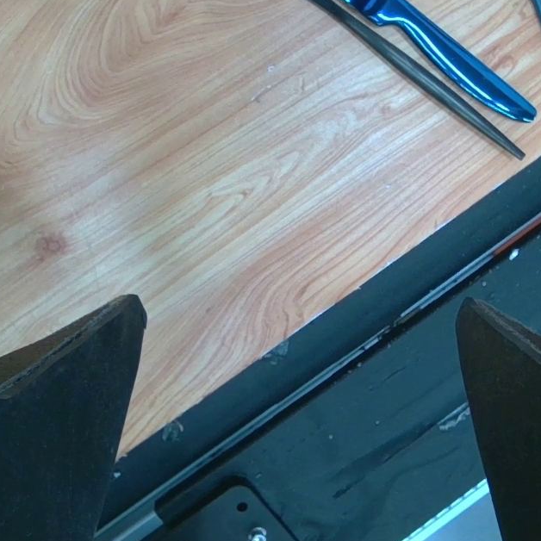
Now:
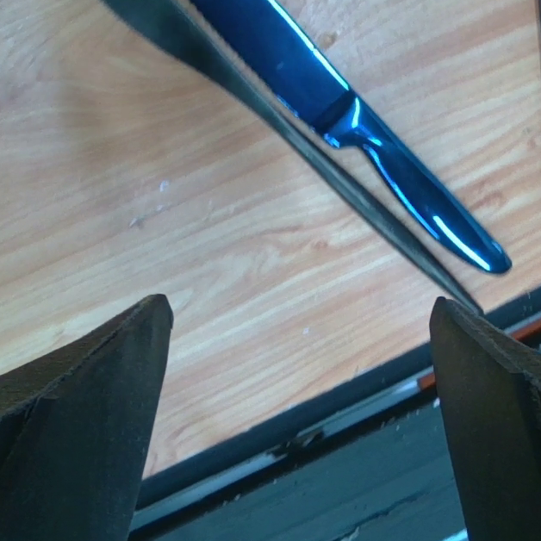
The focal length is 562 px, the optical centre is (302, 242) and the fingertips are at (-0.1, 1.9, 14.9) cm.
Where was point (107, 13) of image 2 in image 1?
out of view
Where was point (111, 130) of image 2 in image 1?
[234, 31]
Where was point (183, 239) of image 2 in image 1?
[288, 110]
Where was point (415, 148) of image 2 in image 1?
[439, 25]
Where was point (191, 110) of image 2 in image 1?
[283, 12]
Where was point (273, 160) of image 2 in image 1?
[341, 43]
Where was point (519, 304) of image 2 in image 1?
out of view
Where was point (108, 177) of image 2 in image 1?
[235, 65]
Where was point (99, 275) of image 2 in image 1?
[233, 143]
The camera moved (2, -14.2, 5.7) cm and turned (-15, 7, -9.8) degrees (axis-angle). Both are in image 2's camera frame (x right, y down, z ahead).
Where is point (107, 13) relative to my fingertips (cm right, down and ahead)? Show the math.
Match in image 1: out of view, so can't triangulate
Depth ≈ 16.1 cm
Right of the camera = (x - centre x) * depth / focal length = (107 - 302) * 16.1 / 562 = -5.6 cm
Down from the camera = (y - centre y) * depth / focal length = (13 - 242) * 16.1 / 562 = -6.6 cm
From the fingertips = (right, down, depth) - fingertips = (-5.6, -6.6, 16.1) - (-0.1, 1.9, 14.9) = (-5.5, -8.5, 1.2) cm
Between the fingers? no
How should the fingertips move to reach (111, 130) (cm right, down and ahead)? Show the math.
Match in image 1: (234, 31)
Lens distortion: small
With the camera's turn undone = (234, 31) rotated by (15, -7, 9.8) degrees = (205, -184)
Shift in y = -184 - 130 = -314 px
Pixels from centre = -184 - 242 = -426 px
Depth = (focal length * move down - pixels from centre * move ahead) / shift = (562 * (-14.2) - (-426) * 5.7) / (-314) = (-7980.4 - (-2428.2)) / (-314) = -5552.2 / (-314) = 17.7 cm
Right of the camera = (x - centre x) * depth / focal length = (111 - 302) * 17.7 / 562 = -6.0 cm
Down from the camera = (y - centre y) * depth / focal length = (130 - 242) * 17.7 / 562 = -3.5 cm
From the fingertips = (right, down, depth) - fingertips = (-6.0, -3.5, 17.7) - (-0.1, 1.9, 14.9) = (-5.9, -5.4, 2.8) cm
Between the fingers? no
